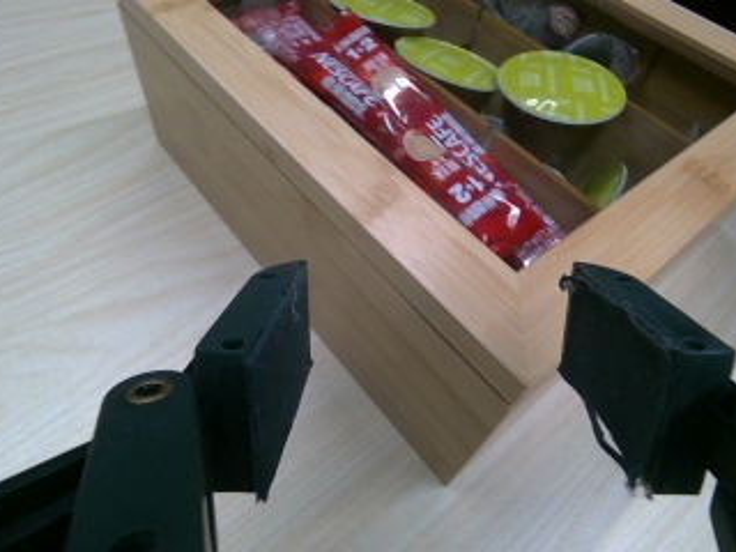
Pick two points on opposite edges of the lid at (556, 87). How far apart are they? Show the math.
True span ≈ 5.3 cm
Opposite edges: (500, 87), (624, 87)
Apparent span = 624 - 500 = 124 px
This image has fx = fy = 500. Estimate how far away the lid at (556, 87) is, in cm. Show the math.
Distance = focal length × true span / apparent span = 500 × 5.3 / 124 = 21.4 cm
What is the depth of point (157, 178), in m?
0.254
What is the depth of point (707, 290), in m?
0.257
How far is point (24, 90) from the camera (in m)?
0.280
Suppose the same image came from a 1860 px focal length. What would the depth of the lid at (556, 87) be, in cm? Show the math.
Distance = focal length × true span / apparent span = 1860 × 5.3 / 124 = 79.5 cm
